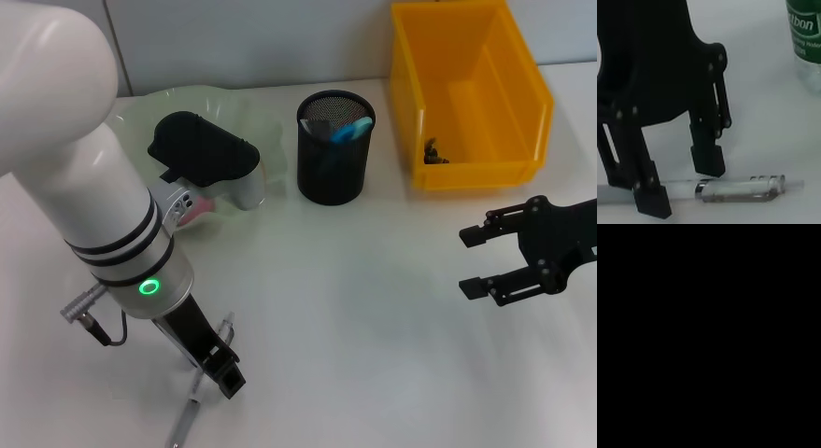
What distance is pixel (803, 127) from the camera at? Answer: 44.9 cm
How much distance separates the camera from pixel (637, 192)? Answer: 37.3 cm
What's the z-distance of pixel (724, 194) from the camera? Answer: 40.4 cm
